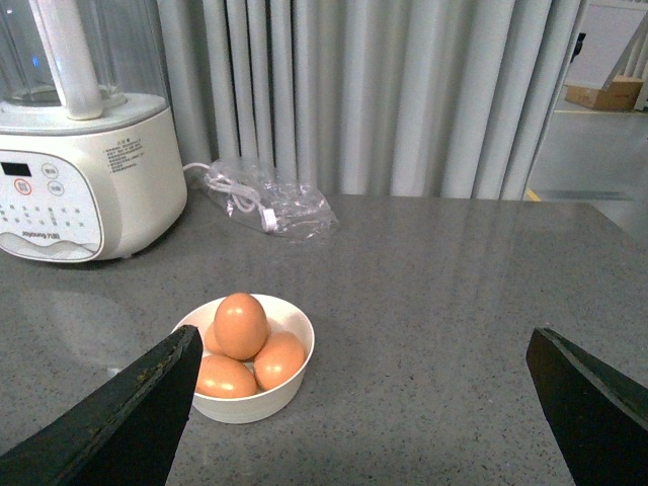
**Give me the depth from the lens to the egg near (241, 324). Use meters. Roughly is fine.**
about 0.31 m

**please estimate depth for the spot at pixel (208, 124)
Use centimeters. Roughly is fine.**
about 68 cm

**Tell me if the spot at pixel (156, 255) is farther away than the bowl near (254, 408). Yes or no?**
yes

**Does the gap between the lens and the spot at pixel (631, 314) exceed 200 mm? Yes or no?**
yes

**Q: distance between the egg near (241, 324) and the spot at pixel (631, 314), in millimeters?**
about 416 mm

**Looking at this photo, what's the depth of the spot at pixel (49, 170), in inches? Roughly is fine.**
about 16 in

